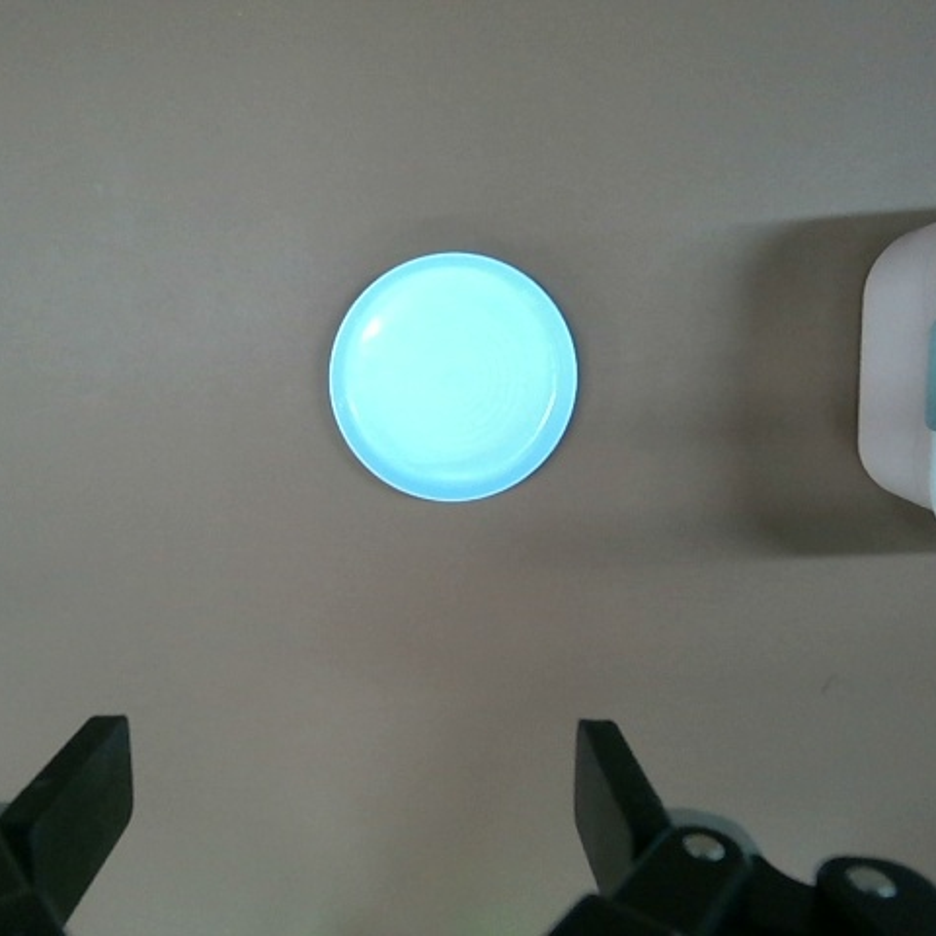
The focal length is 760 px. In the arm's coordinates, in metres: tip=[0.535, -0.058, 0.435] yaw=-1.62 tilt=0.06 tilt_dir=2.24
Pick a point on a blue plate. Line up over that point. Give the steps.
Blue plate: pixel (453, 365)
Where the gripper would land: (414, 484)
Gap right in the picture ≈ 0.032 m
Gap up in the picture ≈ 0.091 m
Picture right, in the arm's axes = (cos(yaw), sin(yaw)) = (cos(-1.62), sin(-1.62)) = (-0.049, -0.999)
Picture up, in the arm's axes = (-sin(yaw), cos(yaw)) = (0.999, -0.049)
Move = gap right × picture right + gap up × picture up = 0.032 × (-0.049, -0.999) + 0.091 × (0.999, -0.049) = (0.089, -0.036) m
New position = tip + move = (0.535, -0.058) + (0.089, -0.036) = (0.624, -0.094) m
Length of the move = √(0.089² + (-0.036)²) = 0.096 m
Lined up before moving (within 0.02 m)? 0.096 ≥ 0.02, so no
